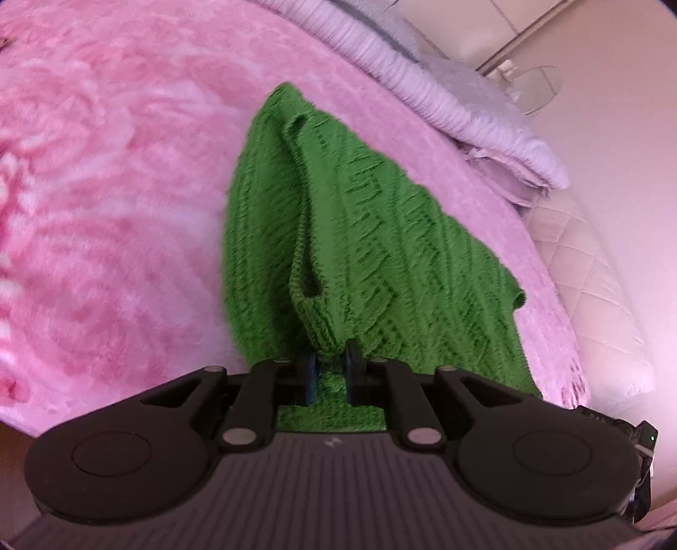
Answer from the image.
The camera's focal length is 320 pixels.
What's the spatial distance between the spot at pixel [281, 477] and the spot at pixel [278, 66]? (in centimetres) Best guess: 49.4cm.
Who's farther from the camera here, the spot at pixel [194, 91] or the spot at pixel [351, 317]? Farther: the spot at pixel [194, 91]
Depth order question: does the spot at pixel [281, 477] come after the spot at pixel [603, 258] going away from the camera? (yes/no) No
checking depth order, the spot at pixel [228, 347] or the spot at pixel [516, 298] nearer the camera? Looks like the spot at pixel [228, 347].
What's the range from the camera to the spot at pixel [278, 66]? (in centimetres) Somewhere near 39.6cm.
